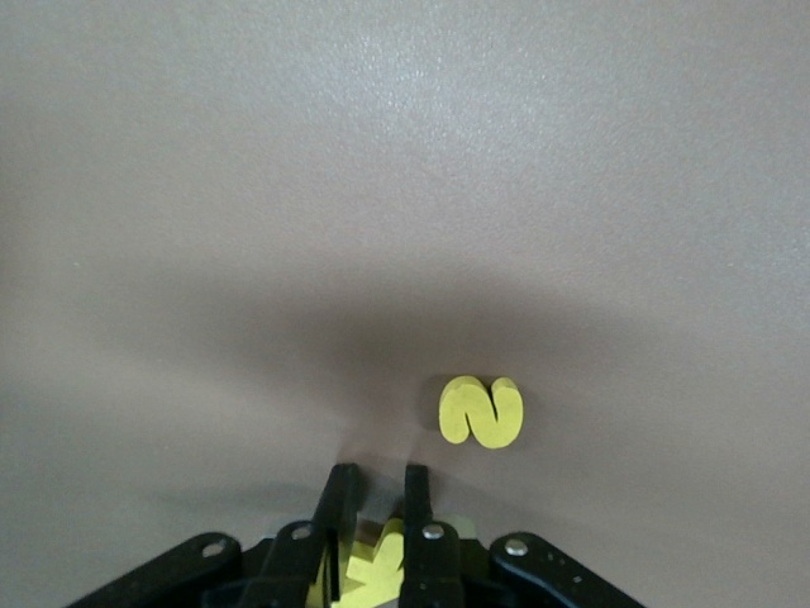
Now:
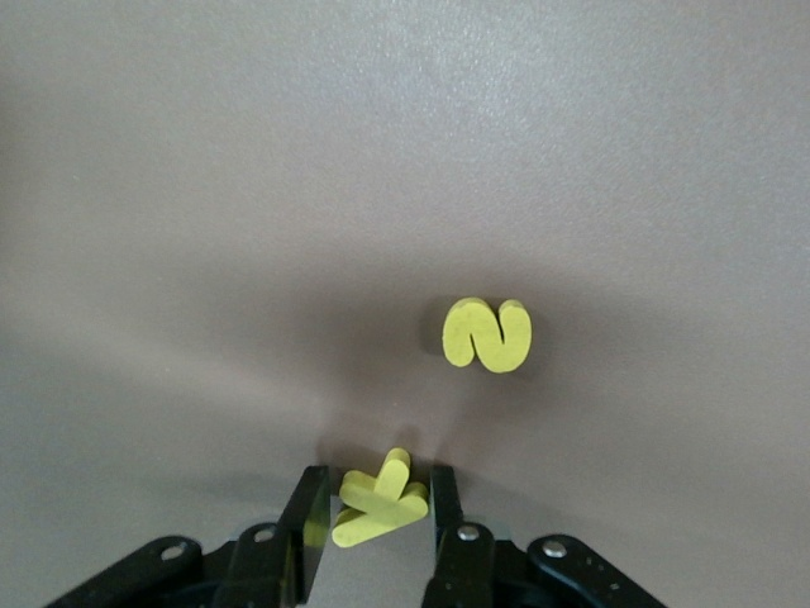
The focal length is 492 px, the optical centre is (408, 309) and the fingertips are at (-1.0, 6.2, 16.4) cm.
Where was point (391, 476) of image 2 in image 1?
[389, 549]
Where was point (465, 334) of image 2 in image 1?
[460, 413]
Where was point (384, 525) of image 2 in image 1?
[382, 595]
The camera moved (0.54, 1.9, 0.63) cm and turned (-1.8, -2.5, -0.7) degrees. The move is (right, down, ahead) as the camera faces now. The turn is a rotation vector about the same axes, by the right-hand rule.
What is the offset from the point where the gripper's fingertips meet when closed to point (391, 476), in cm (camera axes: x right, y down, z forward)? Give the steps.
Same point in image 1: (389, 549)
Lens distortion: small
Corrected for the turn = (389, 549) rotated by (1.8, 2.5, 0.7) degrees = (408, 530)
Parallax in y = 530 - 476 = 54 px
Pixels from centre = 530 - 309 = 221 px
Depth = (focal length * move down - pixels from centre * move ahead) / parallax = (492 * 1.9 - 221 * 0.63) / 54 = (934.8 - 139.23) / 54 = 795.57 / 54 = 14.7 cm
Right of the camera = (x - centre x) * depth / focal length = (391 - 408) * 14.7 / 492 = -0.5 cm
Down from the camera = (y - centre y) * depth / focal length = (476 - 309) * 14.7 / 492 = 5.0 cm
From the fingertips = (right, down, depth) - fingertips = (-0.5, 5.0, 14.7) - (-1.0, 6.2, 16.4) = (0.5, -1.2, -1.7) cm
Is that point where the fingertips would close? maybe
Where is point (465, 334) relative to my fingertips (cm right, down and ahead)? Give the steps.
Same point in image 1: (460, 413)
Lens distortion: small
Corrected for the turn = (460, 413) rotated by (1.8, 2.5, 0.7) degrees = (480, 398)
Parallax in y = 398 - 334 = 64 px
Pixels from centre = 398 - 309 = 89 px
Depth = (focal length * move down - pixels from centre * move ahead) / parallax = (492 * 1.9 - 89 * 0.63) / 64 = (934.8 - 56.07) / 64 = 878.73 / 64 = 13.7 cm
Right of the camera = (x - centre x) * depth / focal length = (465 - 408) * 13.7 / 492 = 1.6 cm
Down from the camera = (y - centre y) * depth / focal length = (334 - 309) * 13.7 / 492 = 0.7 cm
From the fingertips = (right, down, depth) - fingertips = (1.6, 0.7, 13.7) - (-1.0, 6.2, 16.4) = (2.6, -5.5, -2.7) cm
Is that point where the fingertips would close? no
